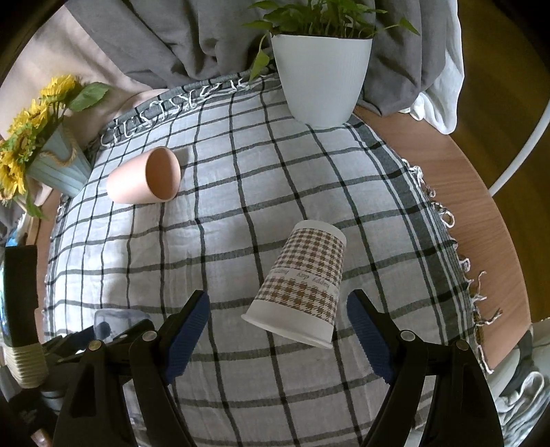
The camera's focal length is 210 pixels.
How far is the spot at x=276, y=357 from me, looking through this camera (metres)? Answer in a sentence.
That's 0.174 m.
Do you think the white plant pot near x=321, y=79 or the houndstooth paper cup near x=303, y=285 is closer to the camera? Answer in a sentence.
That would be the houndstooth paper cup.
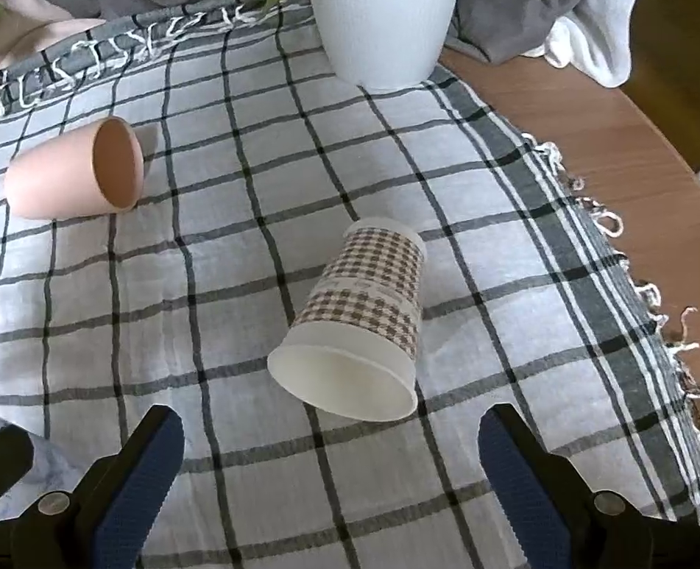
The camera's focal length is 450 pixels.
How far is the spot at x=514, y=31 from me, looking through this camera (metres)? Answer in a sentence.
That's 0.394 m.
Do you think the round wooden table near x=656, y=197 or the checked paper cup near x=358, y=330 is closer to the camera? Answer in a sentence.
That would be the checked paper cup.
